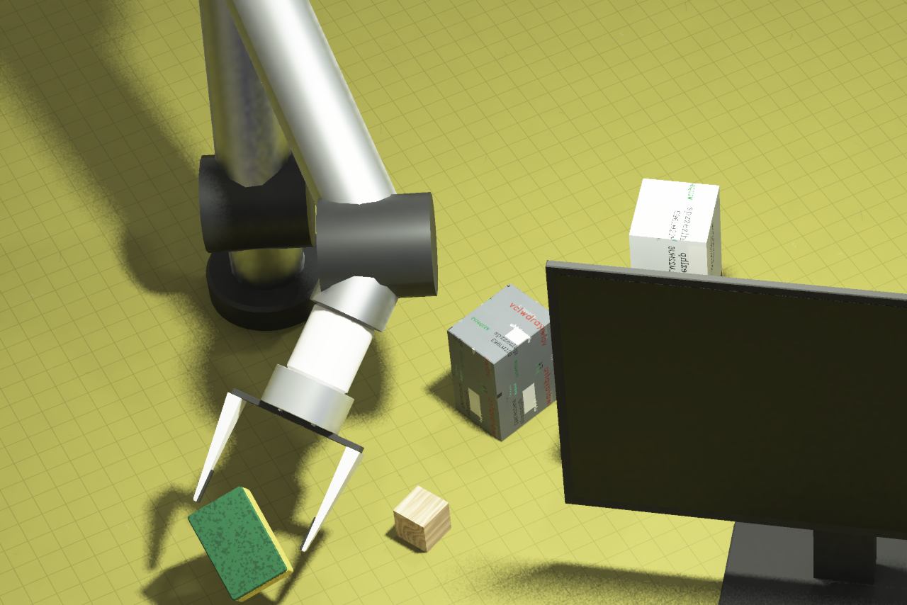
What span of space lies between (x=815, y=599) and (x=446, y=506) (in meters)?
0.358

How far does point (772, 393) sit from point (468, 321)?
1.335 ft

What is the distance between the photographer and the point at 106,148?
12.471 feet

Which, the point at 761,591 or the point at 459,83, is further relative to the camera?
the point at 459,83

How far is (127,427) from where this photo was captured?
352.6 cm

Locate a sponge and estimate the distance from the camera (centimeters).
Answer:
(240, 544), 329.6 centimeters

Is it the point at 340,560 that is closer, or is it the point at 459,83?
the point at 340,560

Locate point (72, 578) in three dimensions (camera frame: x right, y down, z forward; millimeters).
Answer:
(-361, 261, 3399)

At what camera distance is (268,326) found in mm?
3590

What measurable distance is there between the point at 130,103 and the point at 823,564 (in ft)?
3.237

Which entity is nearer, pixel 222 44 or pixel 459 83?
pixel 222 44

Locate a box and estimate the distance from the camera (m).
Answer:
(503, 362), 3.404 m

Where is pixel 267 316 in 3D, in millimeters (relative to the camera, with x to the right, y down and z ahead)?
(-185, 14, 3580)

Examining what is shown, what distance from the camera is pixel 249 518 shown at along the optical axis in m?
3.298

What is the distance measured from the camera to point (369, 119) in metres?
3.801

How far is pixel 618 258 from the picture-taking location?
3.633 metres

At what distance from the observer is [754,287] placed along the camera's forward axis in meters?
3.036

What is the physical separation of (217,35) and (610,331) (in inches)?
22.46

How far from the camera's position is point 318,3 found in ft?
12.907
